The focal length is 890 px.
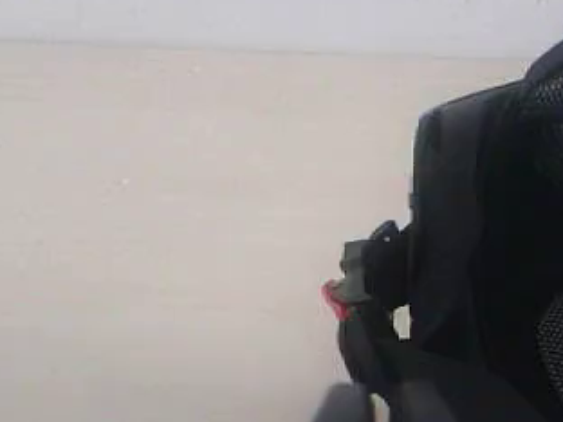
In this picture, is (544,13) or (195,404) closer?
(195,404)

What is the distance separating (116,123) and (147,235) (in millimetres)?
141

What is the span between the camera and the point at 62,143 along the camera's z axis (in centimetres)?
57.5

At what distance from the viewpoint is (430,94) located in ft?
2.080

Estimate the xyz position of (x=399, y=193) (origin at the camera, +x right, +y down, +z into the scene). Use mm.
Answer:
(69, -10, 515)

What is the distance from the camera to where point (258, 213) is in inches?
19.62

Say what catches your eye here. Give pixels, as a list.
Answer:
- chin-strap buckle (332, 293)

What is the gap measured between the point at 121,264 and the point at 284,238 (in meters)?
0.083

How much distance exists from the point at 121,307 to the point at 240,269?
0.061 m

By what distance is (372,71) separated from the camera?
67.0cm

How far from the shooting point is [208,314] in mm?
421

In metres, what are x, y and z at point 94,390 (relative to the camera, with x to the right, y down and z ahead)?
(-0.077, 0.075, 0.381)

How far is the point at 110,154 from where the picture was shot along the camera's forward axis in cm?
56.2

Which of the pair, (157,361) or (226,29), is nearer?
(157,361)

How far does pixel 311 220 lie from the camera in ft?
1.607

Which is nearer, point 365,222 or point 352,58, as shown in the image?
point 365,222

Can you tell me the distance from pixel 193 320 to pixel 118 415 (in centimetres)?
6.6

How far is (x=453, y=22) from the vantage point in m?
0.674
